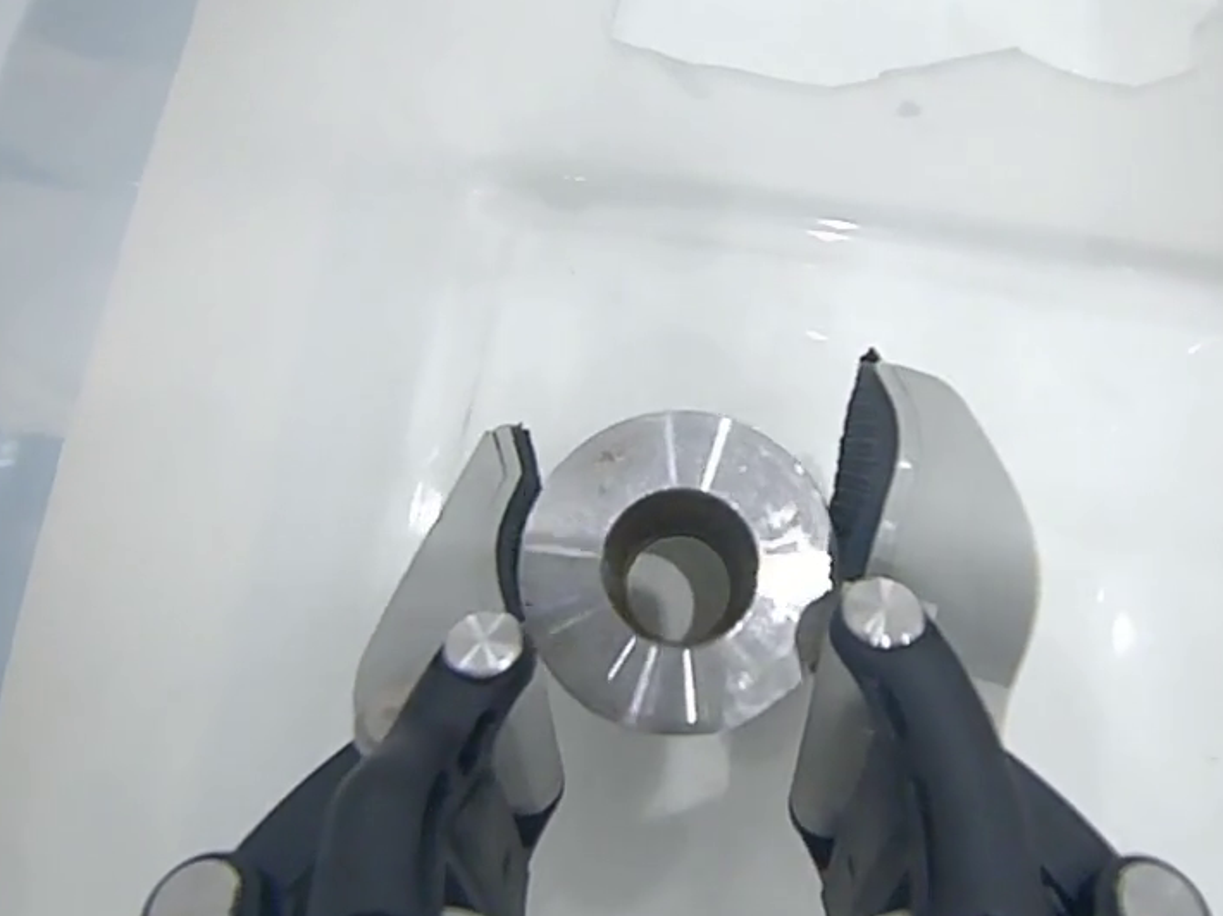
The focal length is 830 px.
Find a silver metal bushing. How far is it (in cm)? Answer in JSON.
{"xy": [610, 622], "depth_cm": 9.7}
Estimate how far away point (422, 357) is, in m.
0.153
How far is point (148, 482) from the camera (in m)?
0.091
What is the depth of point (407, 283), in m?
0.154
